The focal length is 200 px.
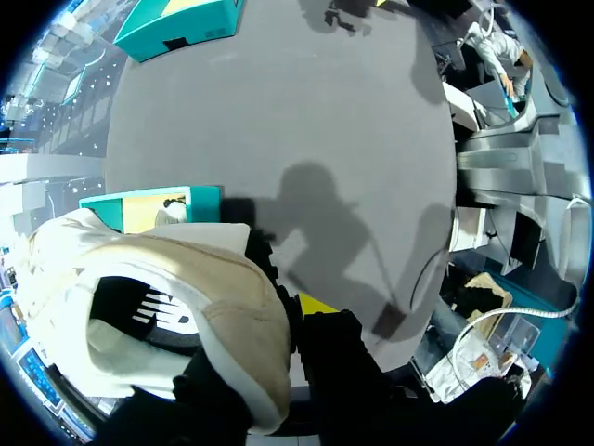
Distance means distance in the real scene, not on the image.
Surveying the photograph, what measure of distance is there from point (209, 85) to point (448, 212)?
688 millimetres

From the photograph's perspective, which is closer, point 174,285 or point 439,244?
point 174,285

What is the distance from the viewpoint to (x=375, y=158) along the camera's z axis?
1.256 ft

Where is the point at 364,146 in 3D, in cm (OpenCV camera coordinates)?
(16.1, -16.1, 37.7)

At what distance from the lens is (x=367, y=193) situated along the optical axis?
1.297 feet

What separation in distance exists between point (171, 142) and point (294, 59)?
33.6cm

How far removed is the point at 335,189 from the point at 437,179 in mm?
296

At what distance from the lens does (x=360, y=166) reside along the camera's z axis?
385 millimetres

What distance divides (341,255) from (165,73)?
62.9 centimetres

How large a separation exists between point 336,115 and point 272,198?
22.3 cm

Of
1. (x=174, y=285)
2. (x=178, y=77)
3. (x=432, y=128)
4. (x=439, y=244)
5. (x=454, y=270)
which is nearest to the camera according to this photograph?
(x=174, y=285)

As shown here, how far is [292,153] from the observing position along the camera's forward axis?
375 millimetres

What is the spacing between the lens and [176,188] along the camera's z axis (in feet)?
0.795

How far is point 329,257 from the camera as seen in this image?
416 millimetres

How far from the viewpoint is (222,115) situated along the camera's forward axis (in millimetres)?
352

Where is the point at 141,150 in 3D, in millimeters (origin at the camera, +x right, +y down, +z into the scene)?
(-353, -169, 351)

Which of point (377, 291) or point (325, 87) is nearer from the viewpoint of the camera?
point (325, 87)

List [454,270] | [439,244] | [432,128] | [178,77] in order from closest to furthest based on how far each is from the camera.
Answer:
[178,77], [432,128], [439,244], [454,270]

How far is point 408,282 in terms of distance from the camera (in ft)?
1.449

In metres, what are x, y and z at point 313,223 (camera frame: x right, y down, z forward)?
(0.050, 0.004, 0.401)

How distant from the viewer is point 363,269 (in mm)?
426

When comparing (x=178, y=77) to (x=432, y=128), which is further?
(x=432, y=128)

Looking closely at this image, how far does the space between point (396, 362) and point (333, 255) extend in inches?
21.88
